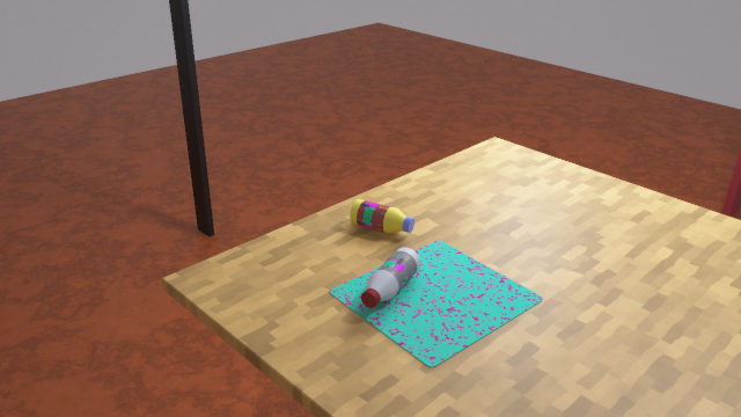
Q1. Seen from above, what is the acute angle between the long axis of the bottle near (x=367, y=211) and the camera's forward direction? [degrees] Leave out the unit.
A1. 64

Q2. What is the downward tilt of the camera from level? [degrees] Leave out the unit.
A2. 28

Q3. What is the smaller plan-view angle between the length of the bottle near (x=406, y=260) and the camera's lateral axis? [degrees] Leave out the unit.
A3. 60

